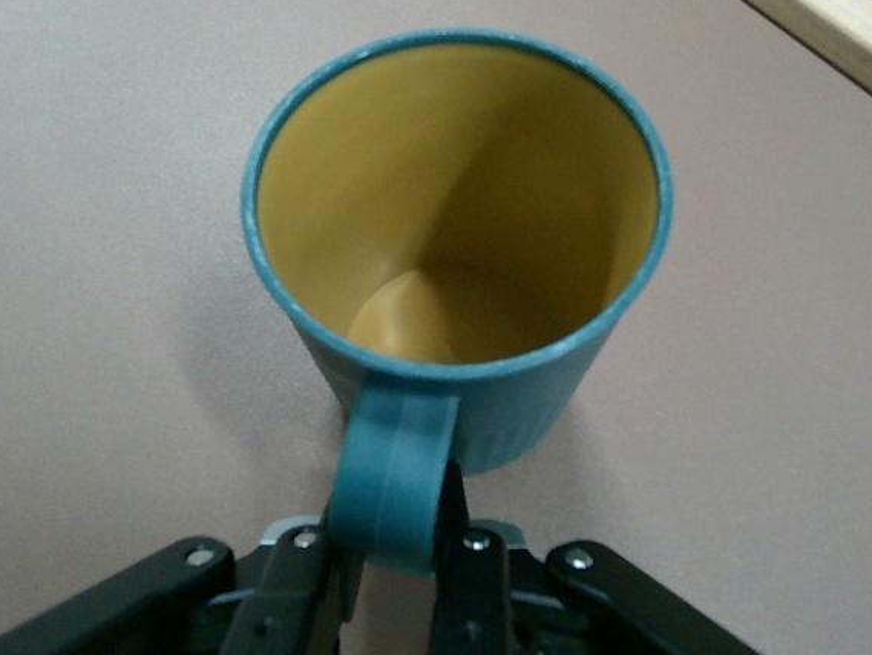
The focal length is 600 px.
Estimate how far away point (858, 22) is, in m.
0.29
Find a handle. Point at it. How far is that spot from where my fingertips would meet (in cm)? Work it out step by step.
Where the fingertips would meet: pixel (402, 518), depth: about 16.4 cm
Handle: pixel (382, 513), depth: about 9.8 cm
Ahead = object depth - fingertip depth = 9.8 - 16.4 = -6.6 cm
Right of the fingertips: about 0.1 cm
Down from the fingertips: about -2.6 cm
Distance = sqrt(ahead^2 + right^2 + down^2) = sqrt((-6.6)^2 + 0.1^2 + (-2.6)^2) = 7.1 cm
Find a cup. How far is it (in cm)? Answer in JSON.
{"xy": [457, 195], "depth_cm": 17.1}
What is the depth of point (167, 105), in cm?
25.1
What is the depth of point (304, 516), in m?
0.18
